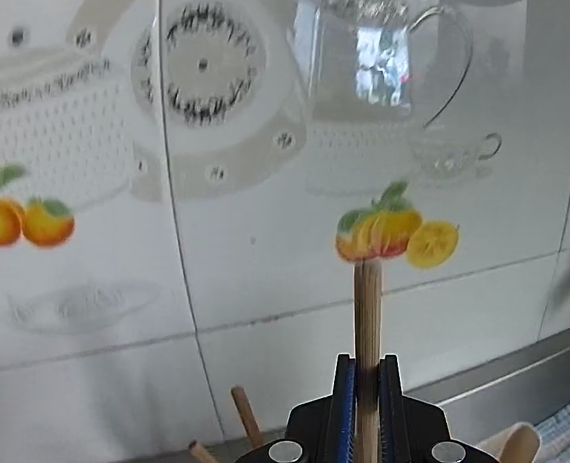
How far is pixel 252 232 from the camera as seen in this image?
261mm

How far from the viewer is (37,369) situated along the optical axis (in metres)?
0.250

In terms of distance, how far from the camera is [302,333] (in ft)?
0.975

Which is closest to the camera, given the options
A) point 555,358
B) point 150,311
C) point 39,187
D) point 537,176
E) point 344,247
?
point 39,187

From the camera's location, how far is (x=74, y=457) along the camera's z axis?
283 millimetres

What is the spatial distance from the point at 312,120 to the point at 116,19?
12.9 cm

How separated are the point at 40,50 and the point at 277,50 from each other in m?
0.135

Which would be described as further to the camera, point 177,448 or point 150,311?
point 177,448

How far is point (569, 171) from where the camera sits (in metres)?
0.315

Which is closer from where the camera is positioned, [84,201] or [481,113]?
[84,201]

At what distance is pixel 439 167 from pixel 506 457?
0.230 m

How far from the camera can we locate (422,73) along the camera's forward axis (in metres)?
0.250

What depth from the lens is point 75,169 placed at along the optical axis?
218mm

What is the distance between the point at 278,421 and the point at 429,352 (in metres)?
0.143

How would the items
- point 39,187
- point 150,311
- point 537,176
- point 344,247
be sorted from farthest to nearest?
point 537,176 > point 344,247 > point 150,311 > point 39,187

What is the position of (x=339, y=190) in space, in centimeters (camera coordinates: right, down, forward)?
(3.4, -2.6, 26.6)

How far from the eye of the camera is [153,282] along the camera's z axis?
0.254 m

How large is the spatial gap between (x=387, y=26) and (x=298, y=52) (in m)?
0.058

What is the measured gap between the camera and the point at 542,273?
351 millimetres

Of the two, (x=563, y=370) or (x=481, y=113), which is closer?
(x=481, y=113)

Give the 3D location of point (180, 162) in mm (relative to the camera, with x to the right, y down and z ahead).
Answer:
(-59, -39, 234)

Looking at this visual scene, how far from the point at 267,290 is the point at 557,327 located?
1.107 ft

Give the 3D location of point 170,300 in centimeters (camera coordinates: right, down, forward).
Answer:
(-7.3, 4.2, 26.1)
